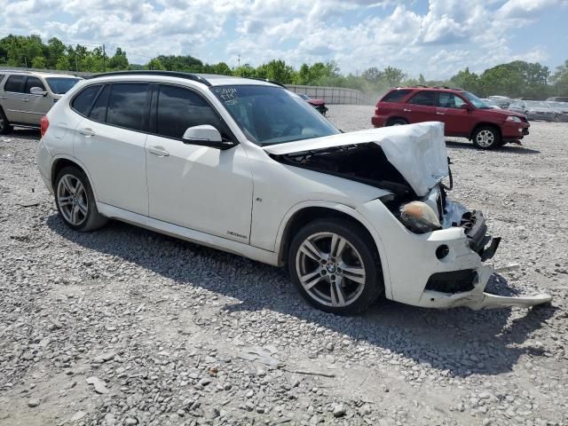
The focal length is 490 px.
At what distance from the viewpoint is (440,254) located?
11.2ft

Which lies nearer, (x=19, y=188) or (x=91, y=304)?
(x=91, y=304)

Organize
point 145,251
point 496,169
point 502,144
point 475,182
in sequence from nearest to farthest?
point 145,251, point 475,182, point 496,169, point 502,144

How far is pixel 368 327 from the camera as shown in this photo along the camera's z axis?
3.70m

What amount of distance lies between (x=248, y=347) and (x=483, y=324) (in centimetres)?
186

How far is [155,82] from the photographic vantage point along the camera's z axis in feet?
15.9

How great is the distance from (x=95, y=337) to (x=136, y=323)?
1.04 ft

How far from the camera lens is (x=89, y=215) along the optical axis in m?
5.39

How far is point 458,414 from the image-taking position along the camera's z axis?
2789 millimetres

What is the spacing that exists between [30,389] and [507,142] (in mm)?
14562

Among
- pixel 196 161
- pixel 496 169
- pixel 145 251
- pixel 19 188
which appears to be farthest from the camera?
pixel 496 169

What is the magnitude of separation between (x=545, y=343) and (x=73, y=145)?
189 inches

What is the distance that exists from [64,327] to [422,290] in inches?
104

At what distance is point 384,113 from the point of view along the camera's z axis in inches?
620

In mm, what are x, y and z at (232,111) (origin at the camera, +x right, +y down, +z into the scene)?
(-464, -907, 4355)

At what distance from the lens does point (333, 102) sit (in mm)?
52594

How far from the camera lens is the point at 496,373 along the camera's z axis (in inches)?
126

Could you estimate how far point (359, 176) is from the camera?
388 cm

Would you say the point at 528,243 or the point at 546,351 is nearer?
the point at 546,351

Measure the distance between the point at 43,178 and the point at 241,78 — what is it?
8.64ft

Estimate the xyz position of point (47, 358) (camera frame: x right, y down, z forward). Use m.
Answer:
(-1.57, 0.96, 3.24)

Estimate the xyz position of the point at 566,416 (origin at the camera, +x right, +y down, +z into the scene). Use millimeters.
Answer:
(1609, 1159, 2775)

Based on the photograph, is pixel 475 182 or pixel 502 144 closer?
pixel 475 182
